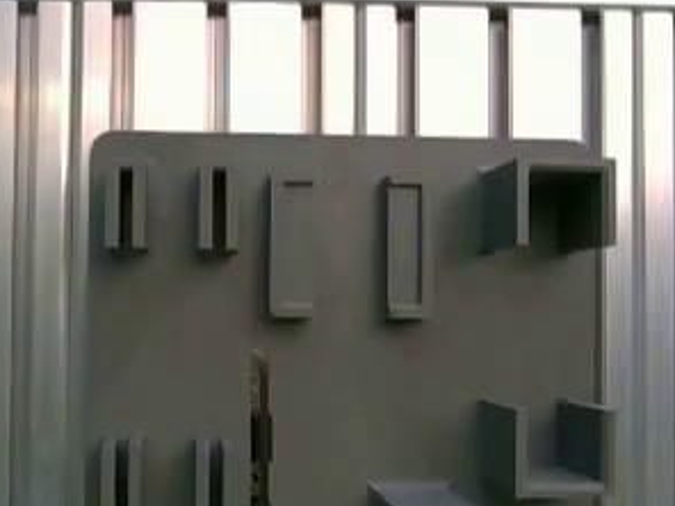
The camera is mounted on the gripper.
| nearer item, pixel (1, 327) vs pixel (651, 30) | pixel (1, 327) |
| pixel (511, 19) distance from lens | 39.7 centimetres |
| pixel (345, 290) ↔ pixel (1, 327) distance | 14.1 centimetres |
| pixel (436, 356) distance from viewpoint | 37.5 centimetres |
| pixel (436, 356) → pixel (87, 274) length | 14.5 centimetres |
